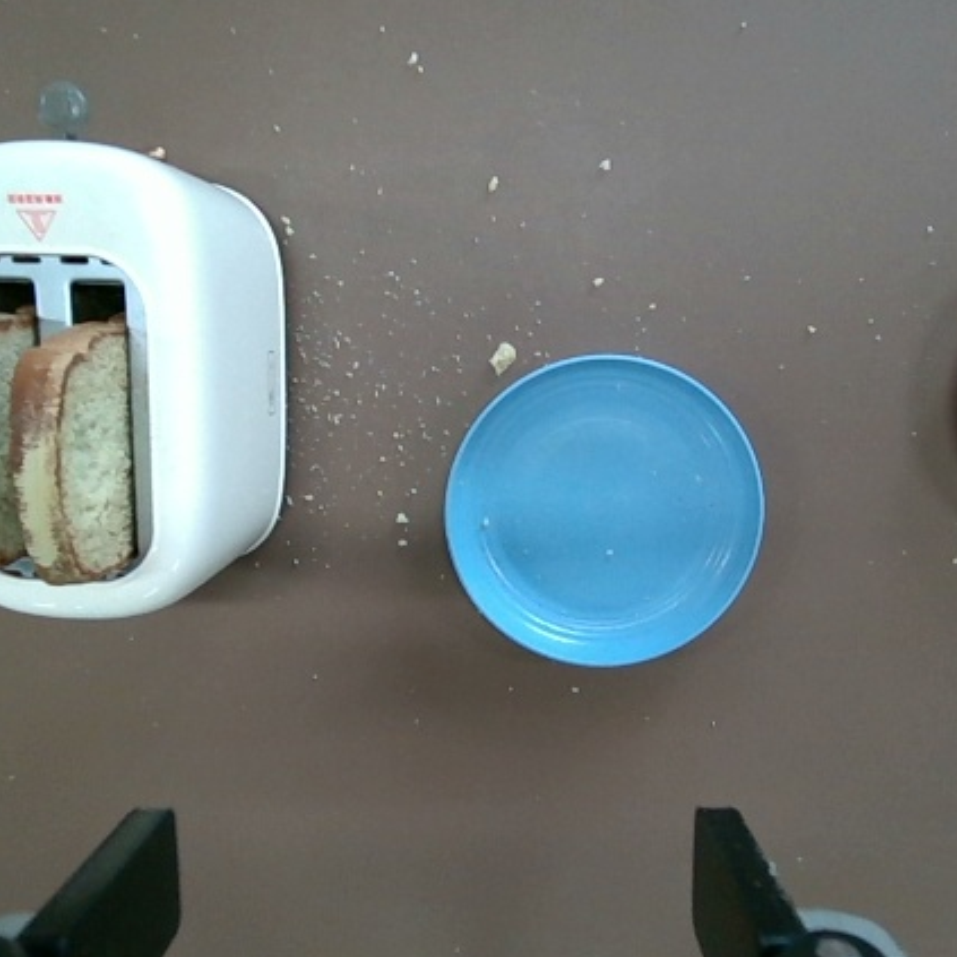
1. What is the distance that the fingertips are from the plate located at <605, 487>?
The plate located at <605, 487> is 0.408 m away.
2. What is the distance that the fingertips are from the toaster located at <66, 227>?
The toaster located at <66, 227> is 0.335 m away.
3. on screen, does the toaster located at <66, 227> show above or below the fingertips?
The toaster located at <66, 227> appears above the fingertips in the frame.
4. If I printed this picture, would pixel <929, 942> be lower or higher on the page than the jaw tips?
In the picture, pixel <929, 942> appears lower than the jaw tips.
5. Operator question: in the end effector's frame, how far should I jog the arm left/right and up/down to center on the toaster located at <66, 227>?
You'd move 0.178 m left and 0.161 m up.
